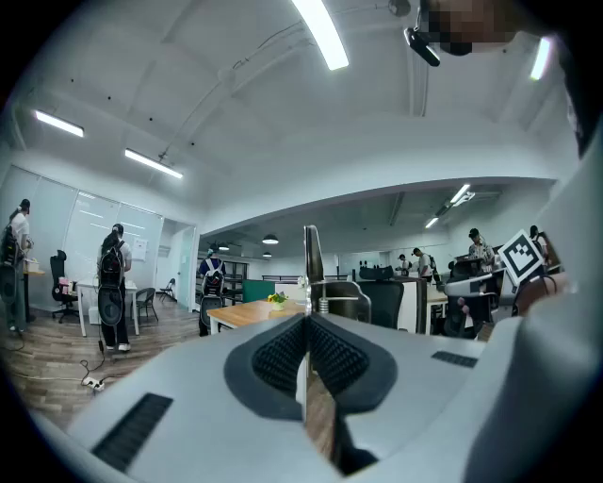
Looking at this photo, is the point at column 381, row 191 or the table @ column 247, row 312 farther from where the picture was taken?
I'd go with the point at column 381, row 191.
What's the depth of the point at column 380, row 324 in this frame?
Somewhere near 1.15 m.
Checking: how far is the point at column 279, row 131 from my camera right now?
The point at column 279, row 131 sits about 2.43 m away.
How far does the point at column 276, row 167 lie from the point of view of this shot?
The point at column 276, row 167 sits about 2.62 m away.
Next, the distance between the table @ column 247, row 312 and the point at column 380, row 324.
Approximately 1.25 m.
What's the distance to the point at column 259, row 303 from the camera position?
About 1.56 m from the camera.
